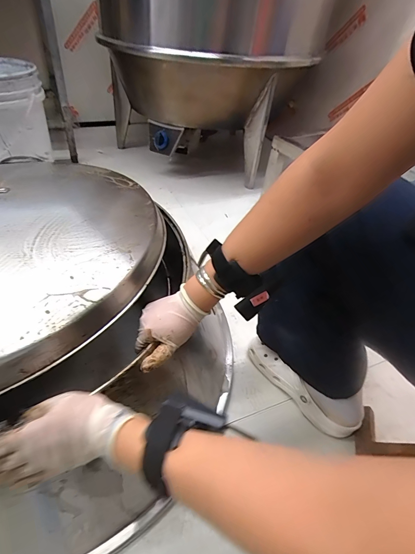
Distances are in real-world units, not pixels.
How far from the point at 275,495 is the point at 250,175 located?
117.9cm

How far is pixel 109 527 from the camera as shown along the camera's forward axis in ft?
1.280

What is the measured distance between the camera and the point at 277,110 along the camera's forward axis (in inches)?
53.92

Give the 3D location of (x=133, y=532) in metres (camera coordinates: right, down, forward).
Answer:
(-0.109, 0.380, 0.406)

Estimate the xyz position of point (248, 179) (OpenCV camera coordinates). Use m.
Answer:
(0.152, -0.372, 1.247)

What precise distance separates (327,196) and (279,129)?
48.58 inches

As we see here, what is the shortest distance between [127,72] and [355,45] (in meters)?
0.844

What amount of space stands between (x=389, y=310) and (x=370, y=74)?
1225mm

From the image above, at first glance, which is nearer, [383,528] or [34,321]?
[383,528]

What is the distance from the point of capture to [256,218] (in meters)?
0.361

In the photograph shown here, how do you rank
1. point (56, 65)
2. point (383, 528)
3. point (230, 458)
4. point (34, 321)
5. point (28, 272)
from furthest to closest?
point (56, 65) → point (28, 272) → point (34, 321) → point (230, 458) → point (383, 528)

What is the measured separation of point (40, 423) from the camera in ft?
0.905

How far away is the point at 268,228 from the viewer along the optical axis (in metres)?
0.354

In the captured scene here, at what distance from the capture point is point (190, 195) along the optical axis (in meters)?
1.178

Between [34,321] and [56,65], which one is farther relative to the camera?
[56,65]

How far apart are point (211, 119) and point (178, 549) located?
47.12 inches

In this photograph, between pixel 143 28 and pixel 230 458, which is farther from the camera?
pixel 143 28

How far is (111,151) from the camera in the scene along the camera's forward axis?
1417mm

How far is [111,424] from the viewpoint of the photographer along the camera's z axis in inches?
10.50

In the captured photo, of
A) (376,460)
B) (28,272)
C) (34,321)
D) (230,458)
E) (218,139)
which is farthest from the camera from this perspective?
(218,139)

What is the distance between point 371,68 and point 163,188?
885 millimetres

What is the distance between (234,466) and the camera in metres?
0.212

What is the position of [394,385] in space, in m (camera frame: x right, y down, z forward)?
(0.402, 0.238, 0.672)
